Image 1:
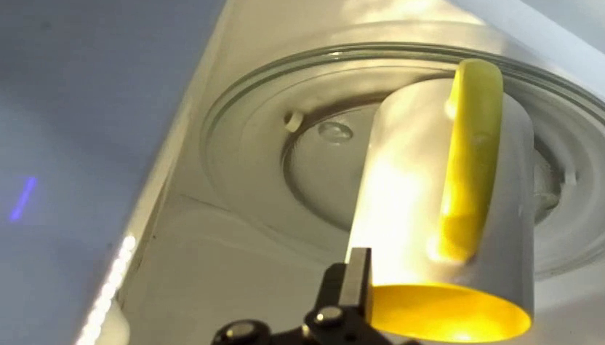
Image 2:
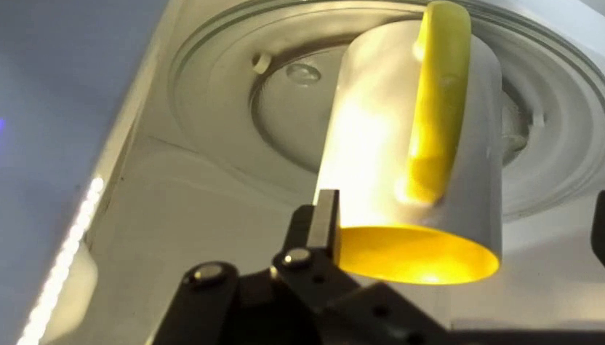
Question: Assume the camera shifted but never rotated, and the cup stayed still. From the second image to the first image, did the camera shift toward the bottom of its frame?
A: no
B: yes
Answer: A

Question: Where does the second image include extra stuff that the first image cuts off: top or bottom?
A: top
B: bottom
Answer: B

